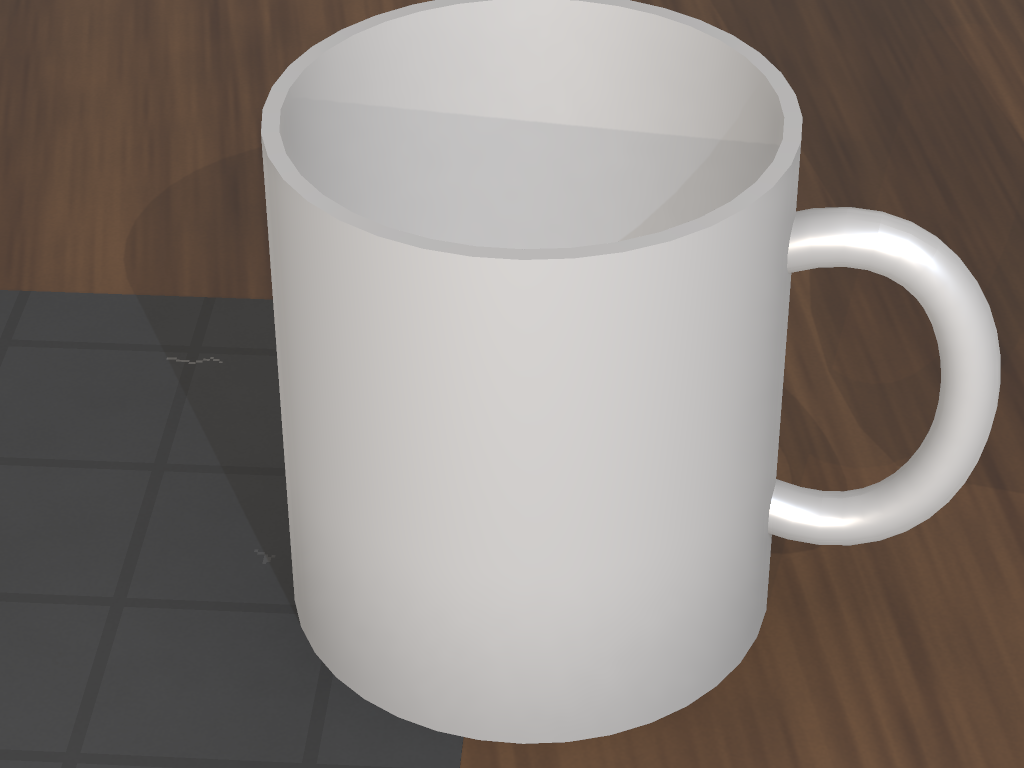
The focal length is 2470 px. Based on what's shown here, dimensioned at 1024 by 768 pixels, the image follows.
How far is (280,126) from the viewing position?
0.407m

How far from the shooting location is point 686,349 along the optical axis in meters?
0.390

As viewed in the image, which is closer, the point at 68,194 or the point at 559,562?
the point at 559,562

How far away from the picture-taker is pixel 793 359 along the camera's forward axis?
525 mm

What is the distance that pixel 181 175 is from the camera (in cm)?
58.8

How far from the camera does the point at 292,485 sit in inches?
17.11

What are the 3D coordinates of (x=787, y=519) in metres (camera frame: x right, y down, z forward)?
(0.049, 0.024, 0.439)

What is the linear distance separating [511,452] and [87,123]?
0.251 m

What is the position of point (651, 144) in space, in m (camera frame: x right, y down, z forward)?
(0.026, -0.044, 0.452)

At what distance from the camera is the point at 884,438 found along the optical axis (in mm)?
502

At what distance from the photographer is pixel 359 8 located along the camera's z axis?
2.157ft

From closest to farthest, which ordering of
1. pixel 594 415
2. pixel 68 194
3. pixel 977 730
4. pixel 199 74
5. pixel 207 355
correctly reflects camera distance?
pixel 594 415 → pixel 977 730 → pixel 207 355 → pixel 68 194 → pixel 199 74

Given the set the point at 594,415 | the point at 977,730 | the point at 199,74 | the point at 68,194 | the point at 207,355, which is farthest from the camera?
the point at 199,74

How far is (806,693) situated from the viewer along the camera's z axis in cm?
44.1

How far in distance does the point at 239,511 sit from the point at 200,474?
15mm

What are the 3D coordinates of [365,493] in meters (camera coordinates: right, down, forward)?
(-0.024, 0.018, 0.410)

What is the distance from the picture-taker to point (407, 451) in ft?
1.308

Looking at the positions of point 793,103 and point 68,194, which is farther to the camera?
point 68,194

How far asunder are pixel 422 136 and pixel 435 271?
0.082 m

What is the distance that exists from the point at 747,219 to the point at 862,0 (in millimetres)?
291

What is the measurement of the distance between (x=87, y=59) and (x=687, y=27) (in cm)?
24.6

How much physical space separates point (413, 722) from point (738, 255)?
4.19 inches

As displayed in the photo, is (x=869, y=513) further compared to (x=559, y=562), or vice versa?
(x=869, y=513)
